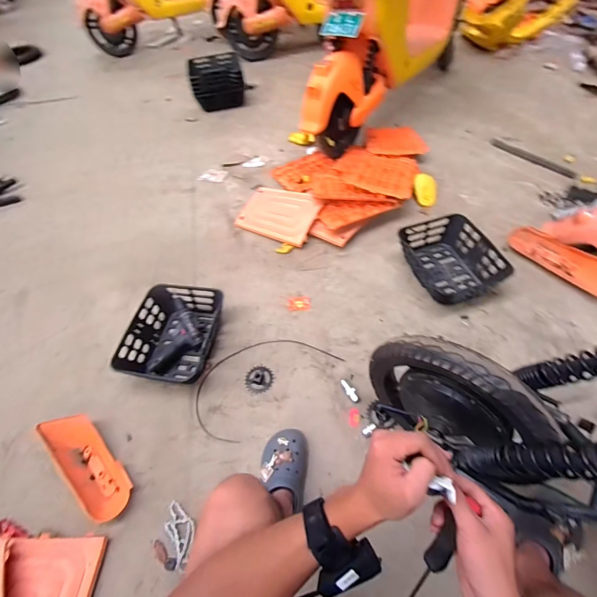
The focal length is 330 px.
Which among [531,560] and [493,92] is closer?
[531,560]

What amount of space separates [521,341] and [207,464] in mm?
1004

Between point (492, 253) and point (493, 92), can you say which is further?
point (493, 92)

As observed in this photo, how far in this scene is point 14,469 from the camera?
0.90 meters

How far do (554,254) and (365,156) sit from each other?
2.740 ft

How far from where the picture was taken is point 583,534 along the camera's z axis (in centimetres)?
71.6

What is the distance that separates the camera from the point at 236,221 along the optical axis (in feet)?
4.66

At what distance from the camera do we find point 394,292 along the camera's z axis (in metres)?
1.17

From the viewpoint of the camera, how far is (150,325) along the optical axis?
1095 mm

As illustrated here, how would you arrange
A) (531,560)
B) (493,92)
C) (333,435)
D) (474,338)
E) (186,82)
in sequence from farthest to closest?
(186,82)
(493,92)
(474,338)
(333,435)
(531,560)

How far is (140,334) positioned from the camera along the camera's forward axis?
1.06 metres

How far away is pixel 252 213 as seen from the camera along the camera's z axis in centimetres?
142.8

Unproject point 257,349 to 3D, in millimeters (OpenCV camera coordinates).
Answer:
(-131, 165, 1065)

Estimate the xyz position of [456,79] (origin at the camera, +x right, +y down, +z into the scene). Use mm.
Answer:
(994, -1374, 2089)

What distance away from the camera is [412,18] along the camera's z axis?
1.77 meters

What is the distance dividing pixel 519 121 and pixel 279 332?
68.17 inches

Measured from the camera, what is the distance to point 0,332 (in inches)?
47.18

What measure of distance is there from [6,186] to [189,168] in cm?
90.3

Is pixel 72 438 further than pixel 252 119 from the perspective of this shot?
No

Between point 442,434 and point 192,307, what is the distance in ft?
2.70

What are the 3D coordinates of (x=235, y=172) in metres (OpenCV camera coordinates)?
(-0.309, -0.619, 1.638)

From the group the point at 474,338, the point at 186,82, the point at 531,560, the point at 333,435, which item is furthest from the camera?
the point at 186,82

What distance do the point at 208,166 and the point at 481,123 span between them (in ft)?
4.85
